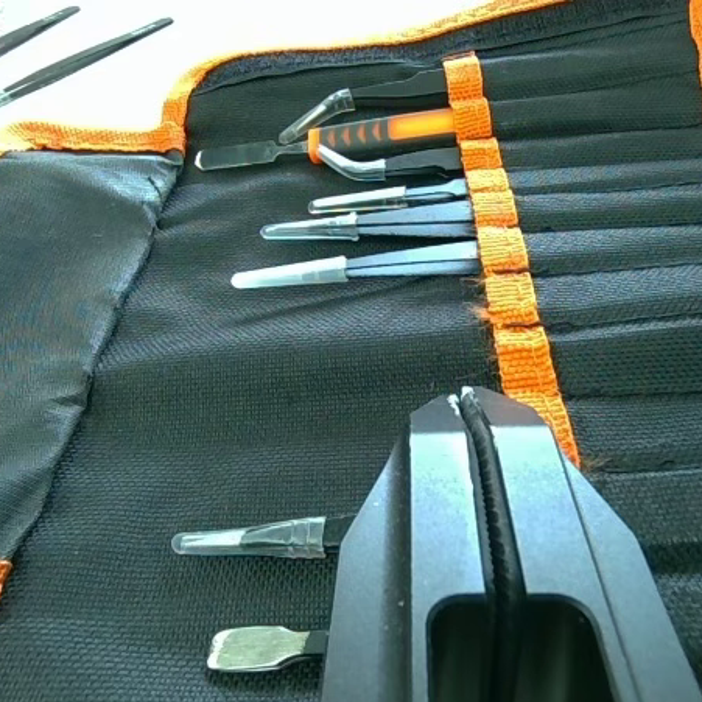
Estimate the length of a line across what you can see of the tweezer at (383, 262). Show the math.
Physical span ≈ 5.6 cm
Edges: (238, 272), (477, 257)
Span in the image = sqrt((477 - 238)^2 + (272 - 257)^2) = 239 px
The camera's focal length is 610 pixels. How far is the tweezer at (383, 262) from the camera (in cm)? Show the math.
Distance = focal length * physical span / span in the image = 610 * 5.6 / 239 = 14.3 cm
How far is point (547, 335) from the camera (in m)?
0.121
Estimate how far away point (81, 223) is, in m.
0.157
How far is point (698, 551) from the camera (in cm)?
9.4
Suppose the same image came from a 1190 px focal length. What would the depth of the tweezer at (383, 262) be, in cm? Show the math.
Distance = focal length * physical span / span in the image = 1190 * 5.6 / 239 = 27.9 cm
